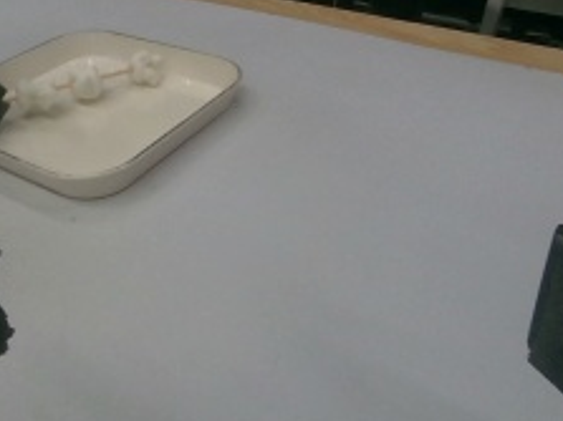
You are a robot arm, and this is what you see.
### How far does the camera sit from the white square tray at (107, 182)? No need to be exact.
About 25 centimetres

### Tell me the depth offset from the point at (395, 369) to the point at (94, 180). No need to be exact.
About 5 centimetres

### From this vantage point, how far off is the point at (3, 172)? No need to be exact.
About 27 centimetres

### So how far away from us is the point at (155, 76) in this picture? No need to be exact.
About 36 centimetres

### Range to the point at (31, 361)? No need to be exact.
About 19 centimetres

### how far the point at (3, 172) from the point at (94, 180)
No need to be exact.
About 6 centimetres

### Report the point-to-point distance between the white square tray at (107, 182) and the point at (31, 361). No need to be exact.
About 9 centimetres

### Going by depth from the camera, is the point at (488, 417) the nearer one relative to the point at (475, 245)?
Yes

